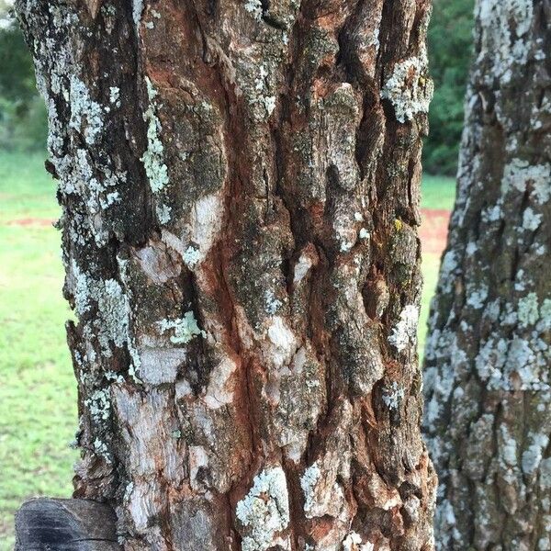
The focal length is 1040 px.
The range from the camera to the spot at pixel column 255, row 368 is 883 millimeters.
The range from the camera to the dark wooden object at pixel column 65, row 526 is 899 millimeters.
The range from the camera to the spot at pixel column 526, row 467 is 1058 millimeters.
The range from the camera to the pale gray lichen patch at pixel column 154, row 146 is 867 millimeters.
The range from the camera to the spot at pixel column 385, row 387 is 898 millimeters.
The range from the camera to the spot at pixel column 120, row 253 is 880 millimeters.
